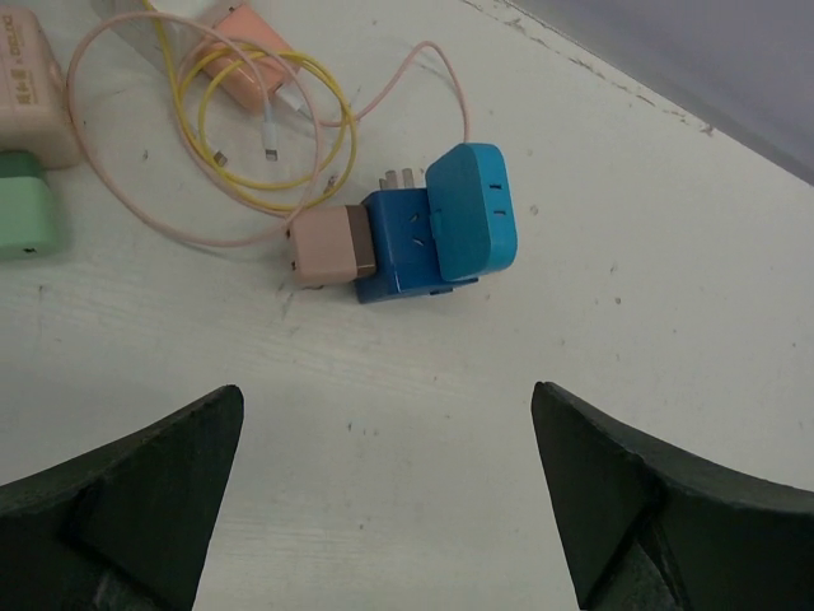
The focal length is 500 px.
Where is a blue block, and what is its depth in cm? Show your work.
Location: (408, 273)
Opposite edges: (404, 190), (417, 295)
Span in the image = √((417 − 404)² + (295 − 190)²) = 106 px
Physical span ≈ 5.9 cm
Depth = focal length × physical span ÷ span in the image = 500 × 5.9 ÷ 106 = 27.8 cm
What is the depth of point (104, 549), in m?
0.081
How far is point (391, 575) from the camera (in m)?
0.316
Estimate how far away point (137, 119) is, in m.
0.279
